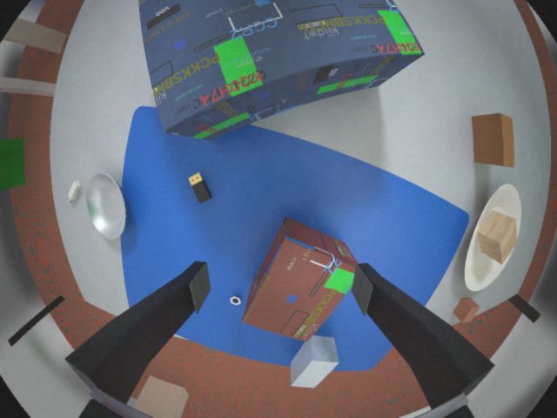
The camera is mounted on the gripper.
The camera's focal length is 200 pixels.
**Question:** In this picture, how far from the camera is the block seen at (313, 361)? Round it.
**Answer:** 8 in

**Question:** In this picture, how far from the camera is the bowl seen at (106, 205)? Round it.
**Answer:** 8 in

**Question:** In this picture, how far from the camera is the point at (75, 216)? Round it.
**Answer:** 9 in

**Question:** In this picture, how far from the camera is the box seen at (299, 281)? Round it.
**Answer:** 6 in

**Question:** In this picture, how far from the camera is the nut seen at (235, 300)? Round it.
**Answer:** 9 in

**Question:** In this picture, how far from the camera is the point at (231, 138)? Round it.
**Answer:** 7 in

**Question:** Please give distance of the box seen at (299, 281) from the plug seen at (200, 188). Round it.
**Answer:** 5 in

**Question:** I need to know if the point at (379, 313) is closer than 7 in to the camera.
**Answer:** yes

